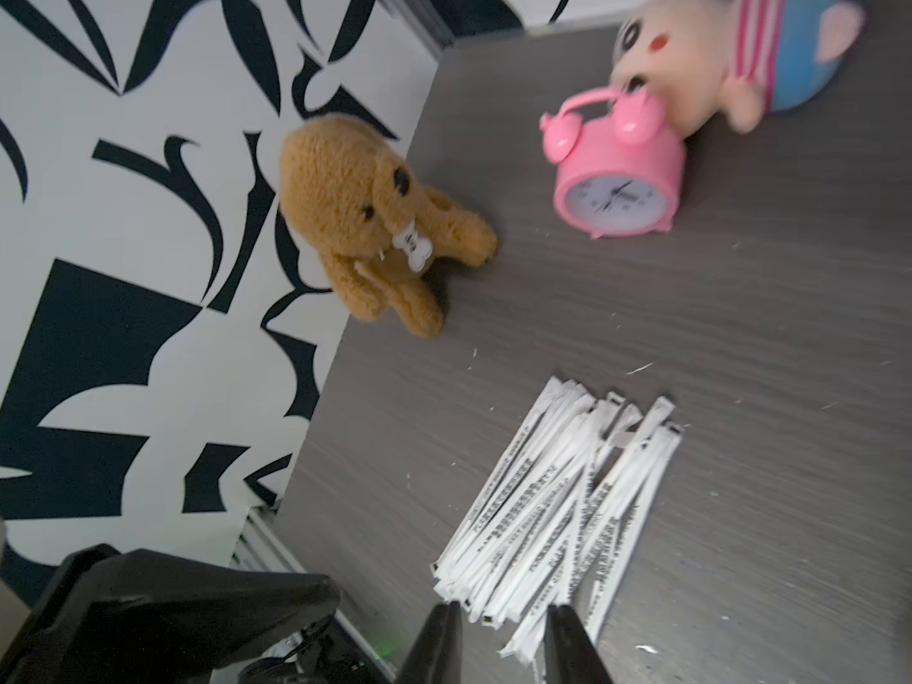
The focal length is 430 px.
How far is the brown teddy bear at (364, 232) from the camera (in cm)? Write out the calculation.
True size ≈ 11.4 cm
Edge pixels: (328, 276), (412, 176)
Size in the image = √((412 - 328)² + (276 - 176)²) = 131 px
Depth = focal length · true size / size in the image = 430 · 11.4 / 131 = 37.4 cm
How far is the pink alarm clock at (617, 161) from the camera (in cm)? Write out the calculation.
True size ≈ 9.7 cm
Edge pixels: (558, 170), (685, 152)
Size in the image = √((685 - 558)² + (170 - 152)²) = 128 px
Depth = focal length · true size / size in the image = 430 · 9.7 / 128 = 32.6 cm
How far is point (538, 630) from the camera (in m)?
0.39
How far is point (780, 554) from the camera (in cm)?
30.8
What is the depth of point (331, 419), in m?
0.61
